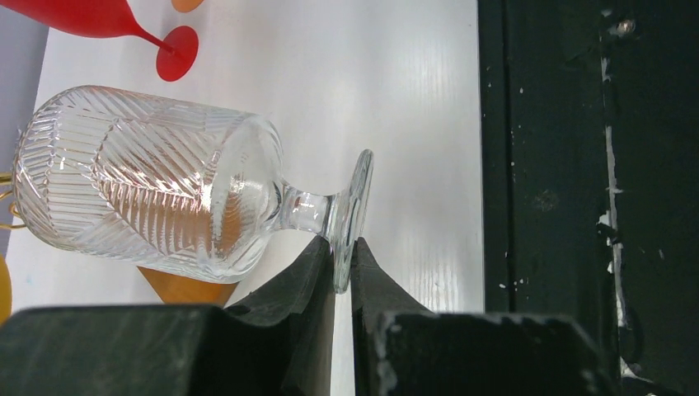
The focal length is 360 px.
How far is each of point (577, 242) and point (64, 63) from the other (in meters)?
0.745

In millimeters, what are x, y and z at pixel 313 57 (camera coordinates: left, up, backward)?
(41, 147, -362)

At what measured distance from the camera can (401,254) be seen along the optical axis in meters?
0.292

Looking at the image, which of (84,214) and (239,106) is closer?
(84,214)

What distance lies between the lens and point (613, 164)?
0.237 metres

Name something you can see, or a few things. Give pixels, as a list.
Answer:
- glass goblet [147,181]

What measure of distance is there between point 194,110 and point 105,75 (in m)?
0.516

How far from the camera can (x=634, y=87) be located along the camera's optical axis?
238mm

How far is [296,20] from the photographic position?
0.379m

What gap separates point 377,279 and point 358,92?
0.267 m

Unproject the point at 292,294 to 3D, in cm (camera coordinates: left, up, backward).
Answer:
(1.5, -2.2, -8.6)

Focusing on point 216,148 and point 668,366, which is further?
point 668,366

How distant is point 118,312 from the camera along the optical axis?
0.112 feet

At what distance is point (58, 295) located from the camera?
18.89 inches

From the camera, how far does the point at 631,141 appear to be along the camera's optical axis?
0.769 feet

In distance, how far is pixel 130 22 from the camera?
1.279ft

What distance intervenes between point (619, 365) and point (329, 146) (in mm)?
270
